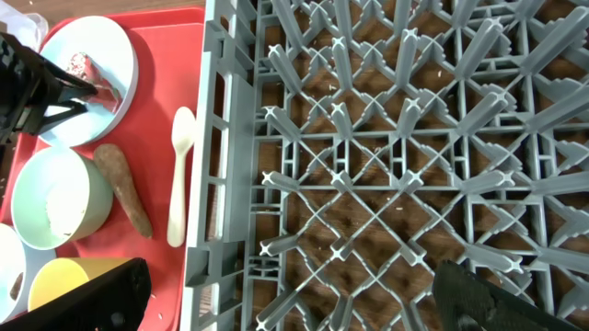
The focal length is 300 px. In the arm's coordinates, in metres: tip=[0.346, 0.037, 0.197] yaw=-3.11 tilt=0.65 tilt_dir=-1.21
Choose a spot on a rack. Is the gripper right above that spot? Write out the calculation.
Rack: pixel (386, 138)
Where the gripper would land: (341, 237)
Offset right in the image ≈ 0.046 m
Offset up in the image ≈ 0.094 m
Image right, in the arm's axes = (cos(yaw), sin(yaw)) = (cos(-3.11), sin(-3.11)) = (-1.000, -0.032)
Image up, in the arm's axes = (-sin(yaw), cos(yaw)) = (0.032, -1.000)
Move = offset right × image right + offset up × image up = 0.046 × (-1.000, -0.032) + 0.094 × (0.032, -1.000) = (-0.043, -0.095) m
Goal = tip + move = (0.346, 0.037) + (-0.043, -0.095) = (0.303, -0.058) m
Length of the move = √((-0.043)² + (-0.095)²) = 0.104 m
Lined up (within 0.02 m)? 0.104 ≥ 0.02, so no
